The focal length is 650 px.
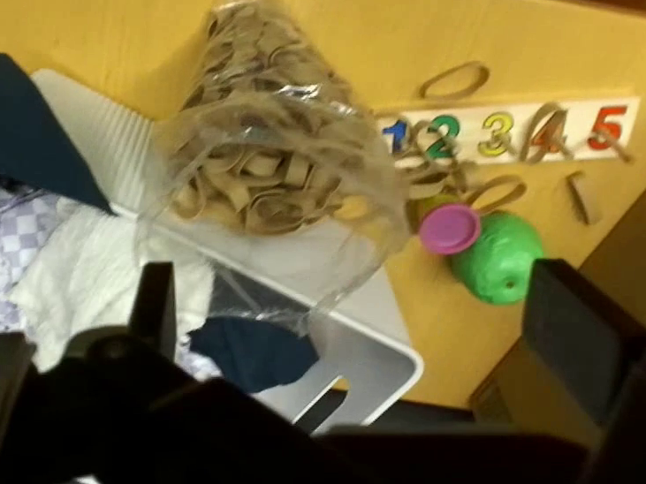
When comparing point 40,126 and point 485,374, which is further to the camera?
point 485,374

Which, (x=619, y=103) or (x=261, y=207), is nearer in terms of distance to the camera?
(x=261, y=207)

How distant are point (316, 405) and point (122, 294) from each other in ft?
0.926

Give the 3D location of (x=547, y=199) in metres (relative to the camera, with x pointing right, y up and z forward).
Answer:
(0.208, 0.041, 0.640)

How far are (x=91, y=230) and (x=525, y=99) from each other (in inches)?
14.78

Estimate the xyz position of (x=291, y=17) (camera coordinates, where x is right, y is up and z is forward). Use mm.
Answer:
(-25, 178, 507)

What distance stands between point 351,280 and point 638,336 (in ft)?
1.125

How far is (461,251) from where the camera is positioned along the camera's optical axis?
59.5 centimetres

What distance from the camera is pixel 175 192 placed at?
422 mm

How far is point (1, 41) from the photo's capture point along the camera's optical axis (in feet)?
1.636

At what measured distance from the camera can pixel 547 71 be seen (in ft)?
1.839

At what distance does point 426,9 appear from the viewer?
518 mm

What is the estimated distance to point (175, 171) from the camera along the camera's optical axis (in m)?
0.416

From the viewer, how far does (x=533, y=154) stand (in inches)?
23.70

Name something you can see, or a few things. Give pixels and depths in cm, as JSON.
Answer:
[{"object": "checkered lilac cloth", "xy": [14, 239], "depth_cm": 49.9}, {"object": "dark blue cloth", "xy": [254, 353], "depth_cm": 51.1}, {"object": "pink-lidded tub", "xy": [451, 228], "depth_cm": 58.7}, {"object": "number board", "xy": [497, 132], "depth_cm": 58.7}]

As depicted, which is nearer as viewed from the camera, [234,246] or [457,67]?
[234,246]

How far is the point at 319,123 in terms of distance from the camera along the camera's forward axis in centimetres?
42.9

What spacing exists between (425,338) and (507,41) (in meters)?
0.335
